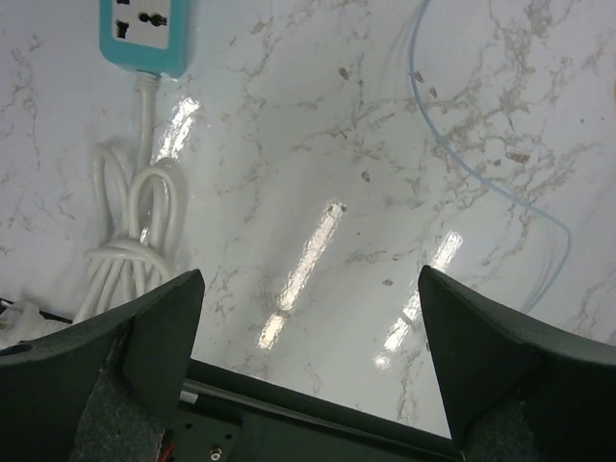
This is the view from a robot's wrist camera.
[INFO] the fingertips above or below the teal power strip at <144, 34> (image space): below
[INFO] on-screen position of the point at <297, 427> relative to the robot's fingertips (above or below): below
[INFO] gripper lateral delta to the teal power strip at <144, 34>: 11 centimeters left
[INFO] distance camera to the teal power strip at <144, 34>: 24 centimeters
